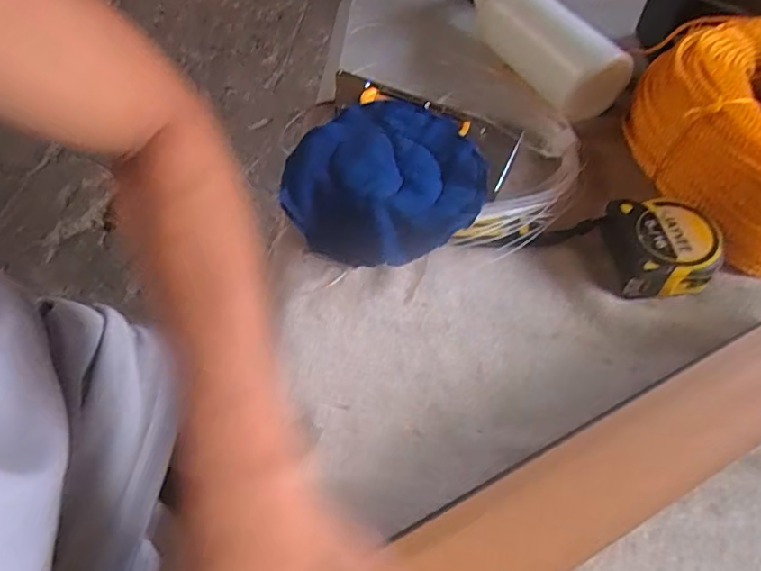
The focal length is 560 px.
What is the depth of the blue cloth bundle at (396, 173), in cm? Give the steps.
Edges: (280, 183), (487, 183)
Real size ≈ 16.2 cm
Size in pixels = 487 - 280 = 207 px
Distance from the camera = focal length × real size / size in pixels = 560 × 16.2 / 207 = 43.8 cm
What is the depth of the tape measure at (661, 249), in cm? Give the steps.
Edges: (602, 238), (723, 239)
Real size ≈ 8.4 cm
Size in pixels = √((723 - 602)² + (239 - 238)²) = 121 px
Distance from the camera = focal length × real size / size in pixels = 560 × 8.4 / 121 = 38.9 cm
